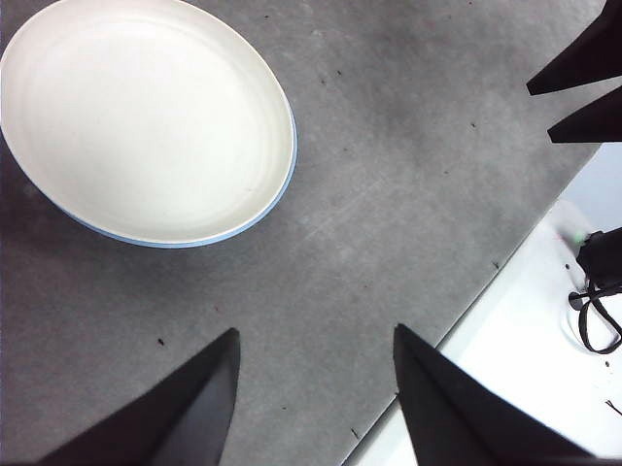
> In the wrist cam view, is the white plate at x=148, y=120 up or down from where the gripper points, and by how much?
(A) 34mm down
(B) 34mm up
B
> Left or right: where is the white plate relative to the jaws?
(A) left
(B) right
A
> Along the approach direction, how far is the white plate past the fingertips?
(A) 238mm
(B) 518mm
(C) 109mm
(D) 50mm
A
